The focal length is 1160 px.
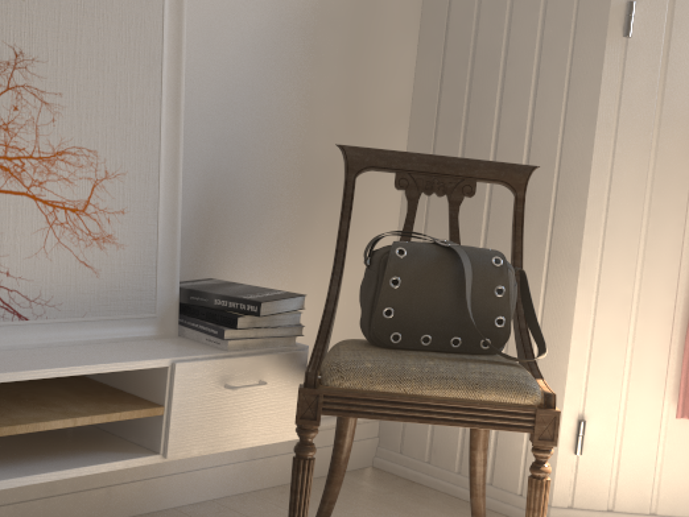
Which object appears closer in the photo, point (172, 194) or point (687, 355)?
point (172, 194)

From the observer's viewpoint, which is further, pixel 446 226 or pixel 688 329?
pixel 446 226

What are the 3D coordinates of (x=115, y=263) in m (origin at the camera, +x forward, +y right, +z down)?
(2.44, -0.47, 0.01)

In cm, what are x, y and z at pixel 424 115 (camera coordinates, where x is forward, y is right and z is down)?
(316, 22, -39)

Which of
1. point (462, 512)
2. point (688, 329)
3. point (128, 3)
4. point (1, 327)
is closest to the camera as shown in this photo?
point (1, 327)

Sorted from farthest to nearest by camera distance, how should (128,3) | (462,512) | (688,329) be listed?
(462,512) > (688,329) > (128,3)

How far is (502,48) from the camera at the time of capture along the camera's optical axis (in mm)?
2972

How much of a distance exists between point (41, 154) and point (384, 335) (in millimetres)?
765

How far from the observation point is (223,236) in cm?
280

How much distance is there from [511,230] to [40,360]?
49.7 inches

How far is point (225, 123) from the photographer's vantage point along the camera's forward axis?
2753mm

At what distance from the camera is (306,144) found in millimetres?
2945

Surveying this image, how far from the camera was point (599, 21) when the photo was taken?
9.06 feet

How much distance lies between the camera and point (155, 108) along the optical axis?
2.49 meters

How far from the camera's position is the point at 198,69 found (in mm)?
2675

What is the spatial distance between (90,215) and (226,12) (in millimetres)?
622

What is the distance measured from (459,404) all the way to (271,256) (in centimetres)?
80

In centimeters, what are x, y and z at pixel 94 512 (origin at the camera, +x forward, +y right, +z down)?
(265, -55, 56)

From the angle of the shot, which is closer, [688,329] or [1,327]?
[1,327]

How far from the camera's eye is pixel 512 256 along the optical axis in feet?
8.80

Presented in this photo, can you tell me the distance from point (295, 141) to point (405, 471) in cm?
96

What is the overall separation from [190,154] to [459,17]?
2.81 ft

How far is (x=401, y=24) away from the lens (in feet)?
10.2
